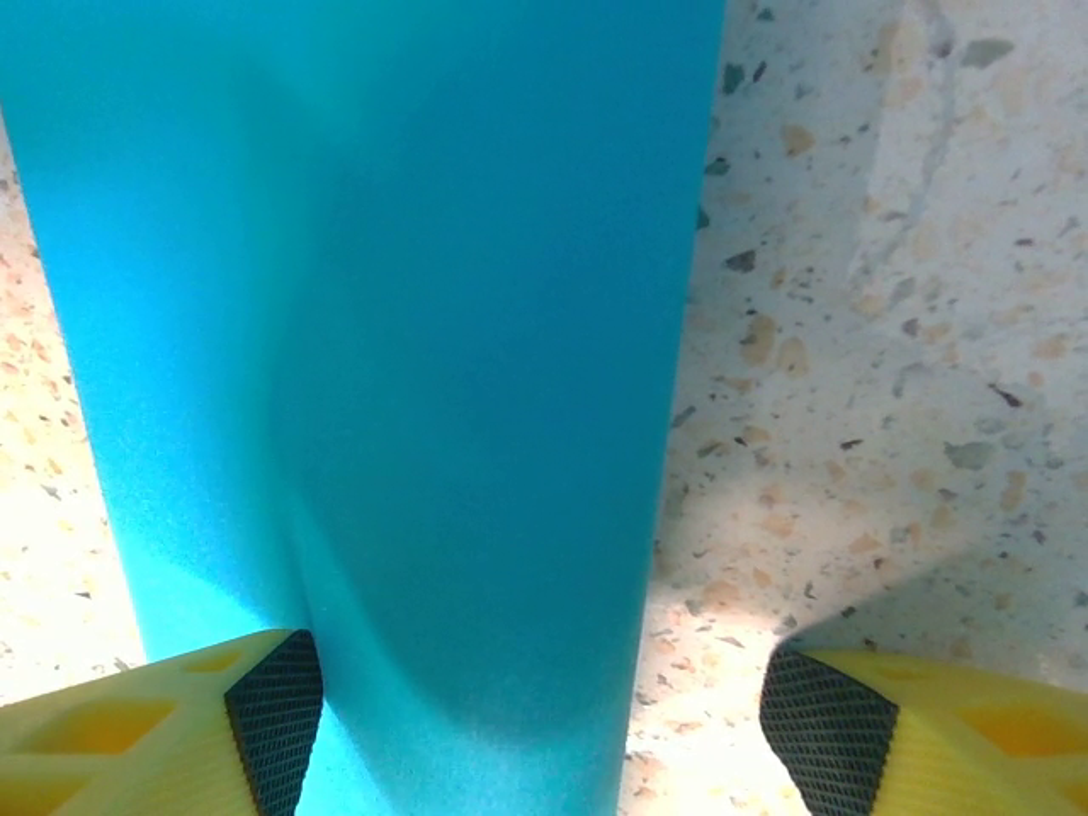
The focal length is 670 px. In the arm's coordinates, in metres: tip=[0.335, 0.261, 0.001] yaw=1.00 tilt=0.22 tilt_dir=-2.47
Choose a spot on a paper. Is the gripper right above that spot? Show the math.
Paper: pixel (393, 342)
Going straight down, the gripper lands at: (556, 662)
Gap right in the image ≈ -0.019 m
Gap up in the image ≈ 0.046 m
Image right, in the arm's axes = (cos(yaw), sin(yaw)) = (cos(1.00), sin(1.00)) = (0.540, 0.841)
Image up, in the arm's axes = (-sin(yaw), cos(yaw)) = (-0.841, 0.540)
Move = gap right × image right + gap up × image up = -0.019 × (0.540, 0.841) + 0.046 × (-0.841, 0.540) = (-0.049, 0.009) m
New position = tip + move = (0.335, 0.261) + (-0.049, 0.009) = (0.286, 0.270) m
Length of the move = √((-0.049)² + 0.009²) = 0.050 m
Lined up (within 0.02 m)? 0.050 ≥ 0.02, so no
